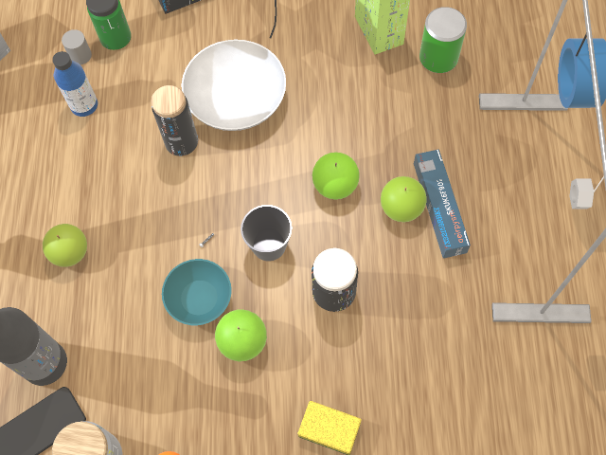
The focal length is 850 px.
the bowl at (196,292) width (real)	0.11 m
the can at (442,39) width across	0.07 m
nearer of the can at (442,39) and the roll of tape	the roll of tape
